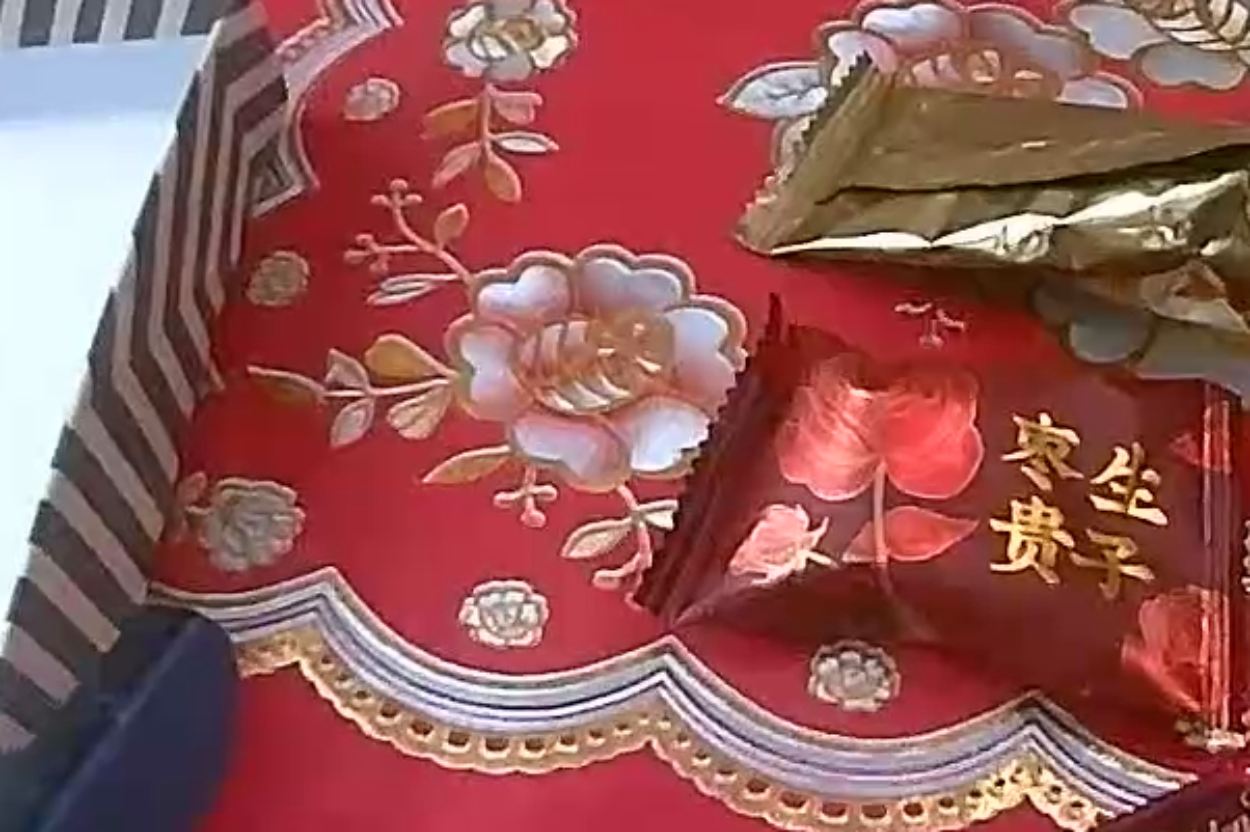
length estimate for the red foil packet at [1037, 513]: 7.7 centimetres
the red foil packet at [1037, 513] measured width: 4.0 centimetres
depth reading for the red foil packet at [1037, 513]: 16.4 centimetres
